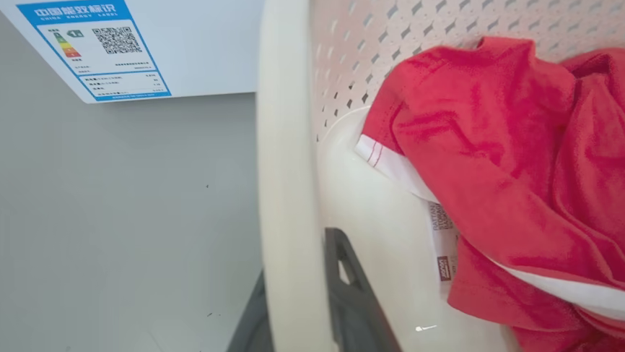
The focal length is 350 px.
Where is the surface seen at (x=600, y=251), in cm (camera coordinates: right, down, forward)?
(15.5, 4.0, 18.2)

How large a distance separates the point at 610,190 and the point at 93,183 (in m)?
0.359

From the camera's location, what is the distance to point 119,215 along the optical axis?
0.949 feet

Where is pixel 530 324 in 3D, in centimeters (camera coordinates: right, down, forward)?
(12.6, 8.5, 19.4)

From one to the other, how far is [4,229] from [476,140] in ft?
1.185

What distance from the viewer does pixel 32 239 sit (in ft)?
0.917

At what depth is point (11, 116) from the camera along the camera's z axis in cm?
29.1

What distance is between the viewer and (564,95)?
208 mm

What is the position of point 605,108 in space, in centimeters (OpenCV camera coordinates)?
(16.4, -3.8, 19.7)

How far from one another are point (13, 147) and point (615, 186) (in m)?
0.426

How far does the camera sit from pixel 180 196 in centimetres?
29.0

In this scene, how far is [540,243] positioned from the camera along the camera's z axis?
18.3 centimetres

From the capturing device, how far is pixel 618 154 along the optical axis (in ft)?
0.634

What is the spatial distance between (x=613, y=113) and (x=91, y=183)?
362 mm

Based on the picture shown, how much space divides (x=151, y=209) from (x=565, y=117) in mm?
299

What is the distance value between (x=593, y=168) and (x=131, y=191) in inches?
12.69

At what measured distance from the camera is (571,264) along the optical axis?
7.05 inches

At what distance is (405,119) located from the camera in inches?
9.05
